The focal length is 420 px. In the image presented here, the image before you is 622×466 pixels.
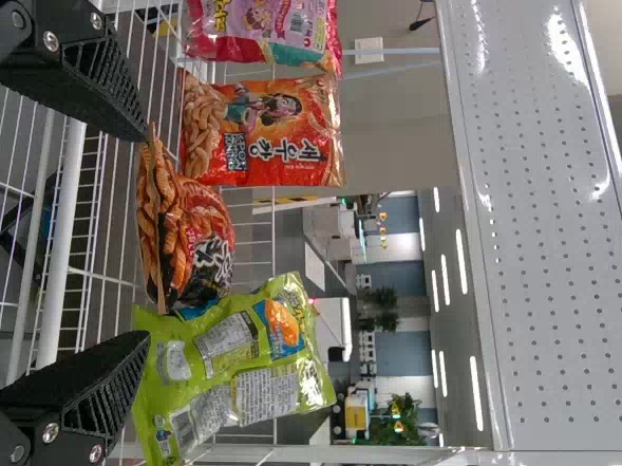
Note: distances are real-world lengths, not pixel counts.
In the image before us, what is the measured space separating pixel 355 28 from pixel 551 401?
5.603 ft

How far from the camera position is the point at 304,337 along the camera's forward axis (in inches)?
19.06

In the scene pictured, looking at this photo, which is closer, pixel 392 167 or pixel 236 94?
pixel 236 94

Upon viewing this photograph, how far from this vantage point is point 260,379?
0.43 m

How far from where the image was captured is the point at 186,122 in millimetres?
520

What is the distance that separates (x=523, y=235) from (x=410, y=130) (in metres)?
1.30

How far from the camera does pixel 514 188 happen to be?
511 millimetres

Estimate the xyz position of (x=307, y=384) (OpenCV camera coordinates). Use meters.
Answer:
(-0.004, 0.168, 0.461)

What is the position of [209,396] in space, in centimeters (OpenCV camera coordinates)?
(-9.9, 16.0, 40.4)

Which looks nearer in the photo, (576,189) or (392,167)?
(576,189)

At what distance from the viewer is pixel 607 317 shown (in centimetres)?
46.1

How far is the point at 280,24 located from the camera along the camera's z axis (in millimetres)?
556

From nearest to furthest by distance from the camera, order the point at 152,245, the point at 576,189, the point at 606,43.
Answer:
1. the point at 152,245
2. the point at 576,189
3. the point at 606,43

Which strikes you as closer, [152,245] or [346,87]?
[152,245]

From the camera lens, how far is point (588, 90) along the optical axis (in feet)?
1.74

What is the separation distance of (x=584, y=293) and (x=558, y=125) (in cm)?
21.2

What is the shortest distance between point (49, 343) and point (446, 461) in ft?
1.22

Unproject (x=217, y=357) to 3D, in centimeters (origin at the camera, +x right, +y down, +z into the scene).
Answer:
(-9.2, 12.3, 40.7)

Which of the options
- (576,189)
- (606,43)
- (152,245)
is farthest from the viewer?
(606,43)

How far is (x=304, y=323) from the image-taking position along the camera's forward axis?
1.637 ft

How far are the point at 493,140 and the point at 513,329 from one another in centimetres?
23.6

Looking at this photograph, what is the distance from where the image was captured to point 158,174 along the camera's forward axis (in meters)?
0.37

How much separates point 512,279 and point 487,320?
0.06 meters
